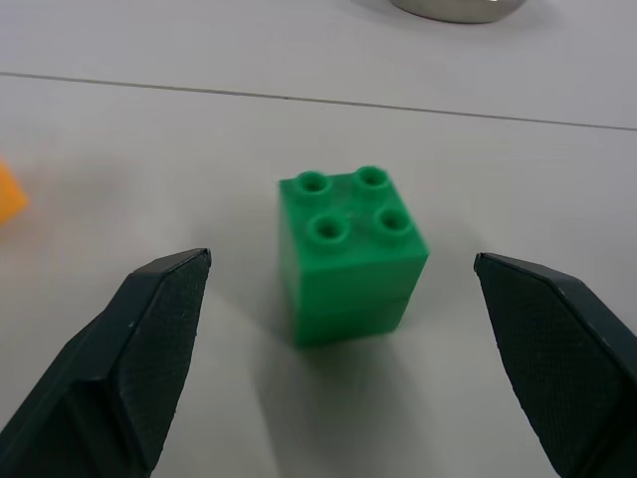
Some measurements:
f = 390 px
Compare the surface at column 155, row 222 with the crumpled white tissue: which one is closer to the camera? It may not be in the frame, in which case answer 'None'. None
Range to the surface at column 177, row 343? approx. 0.075 metres
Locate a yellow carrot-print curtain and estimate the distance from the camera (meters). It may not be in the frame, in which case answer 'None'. None
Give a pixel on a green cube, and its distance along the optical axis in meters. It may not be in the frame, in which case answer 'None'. column 350, row 254, 0.095 metres
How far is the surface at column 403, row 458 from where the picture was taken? approx. 0.096 metres
